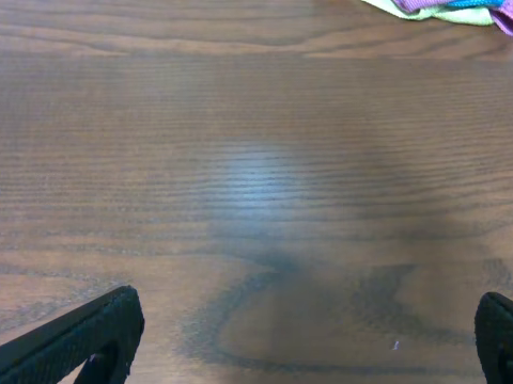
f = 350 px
Say the lime-green cloth at column 473, row 16 is blown rightward. Does it drift toward the middle or the edge of the image? The edge
Should the camera swing left or right to carry the purple cloth at column 509, row 15 away from the centre of the view? Left
To tow the lime-green cloth at column 473, row 16 closer to the centre of the photo, which side of it should the rope be tied to, left or right? Left
